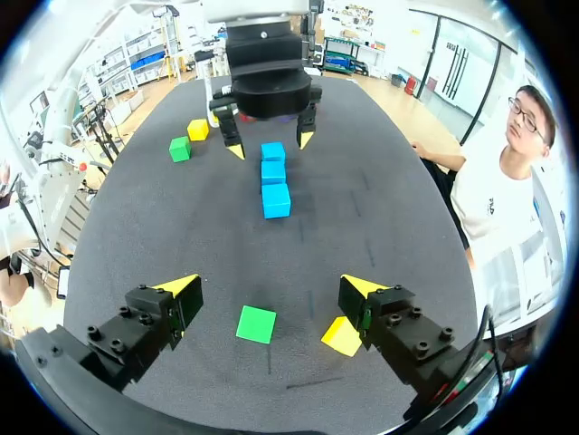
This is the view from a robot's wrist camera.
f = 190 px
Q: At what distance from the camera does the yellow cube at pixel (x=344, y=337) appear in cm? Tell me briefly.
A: Close to 13.6 cm.
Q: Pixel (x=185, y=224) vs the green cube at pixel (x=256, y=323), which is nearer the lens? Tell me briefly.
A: Looks like the green cube at pixel (x=256, y=323).
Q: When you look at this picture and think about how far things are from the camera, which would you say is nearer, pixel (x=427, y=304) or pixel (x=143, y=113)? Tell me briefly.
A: Pixel (x=427, y=304).
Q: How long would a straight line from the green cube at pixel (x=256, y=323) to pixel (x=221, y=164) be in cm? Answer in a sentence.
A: I'd say 23.5 cm.
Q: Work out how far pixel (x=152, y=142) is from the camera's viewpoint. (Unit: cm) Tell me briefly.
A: Roughly 32.9 cm.
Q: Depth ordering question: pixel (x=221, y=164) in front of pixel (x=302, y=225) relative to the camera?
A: No
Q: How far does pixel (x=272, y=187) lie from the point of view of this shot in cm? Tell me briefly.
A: Approximately 22.7 cm.
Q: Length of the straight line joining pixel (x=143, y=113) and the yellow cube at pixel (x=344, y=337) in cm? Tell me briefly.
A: Just about 311.6 cm.
